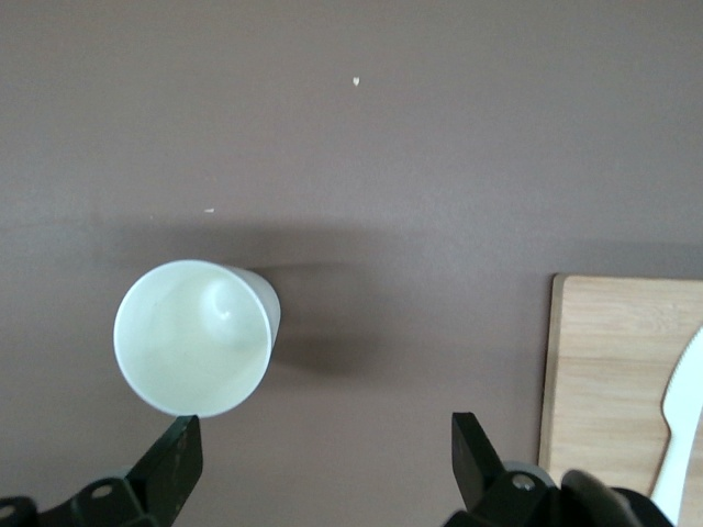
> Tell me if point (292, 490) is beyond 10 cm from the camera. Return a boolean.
true
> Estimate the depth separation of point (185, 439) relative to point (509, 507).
4.1 cm
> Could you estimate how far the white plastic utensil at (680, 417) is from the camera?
26.3 cm
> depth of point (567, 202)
27.4 cm
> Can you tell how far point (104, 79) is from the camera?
27.4 cm
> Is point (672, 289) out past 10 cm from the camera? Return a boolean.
true
